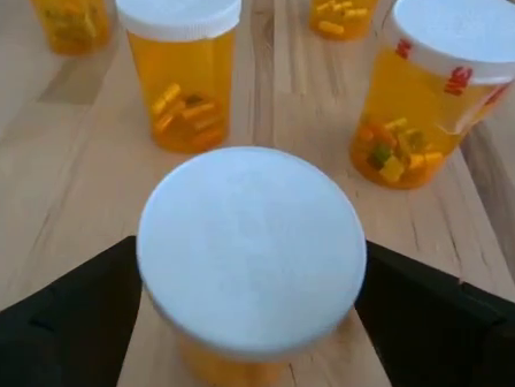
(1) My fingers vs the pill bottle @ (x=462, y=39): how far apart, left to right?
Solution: Right by 65 millimetres.
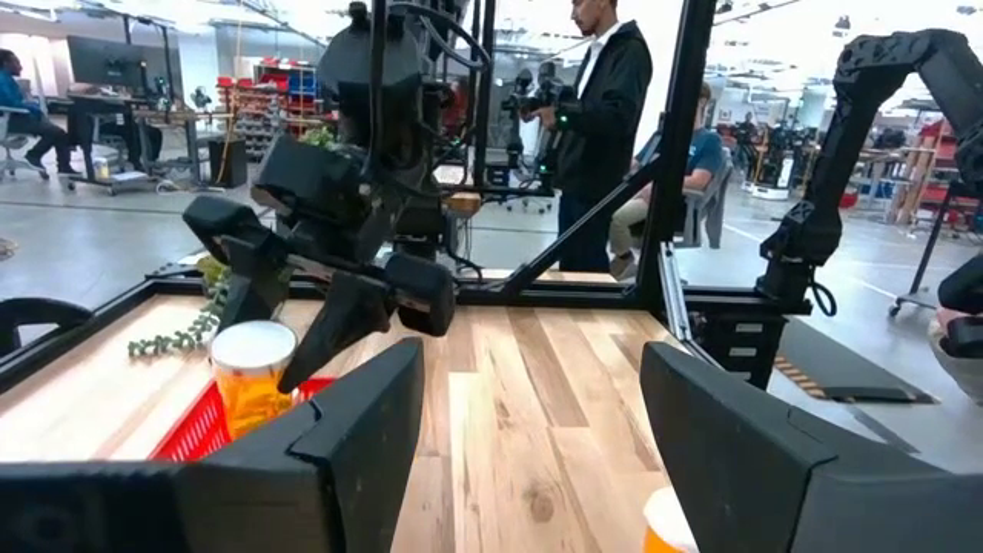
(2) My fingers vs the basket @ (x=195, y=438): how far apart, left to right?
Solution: Left by 221 millimetres.
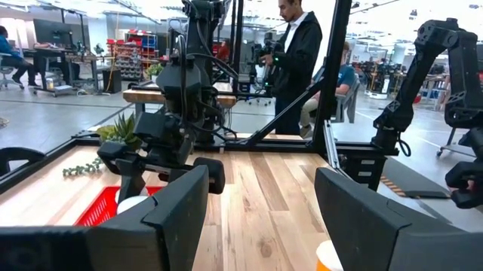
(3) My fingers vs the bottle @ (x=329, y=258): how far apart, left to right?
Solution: Right by 87 millimetres.
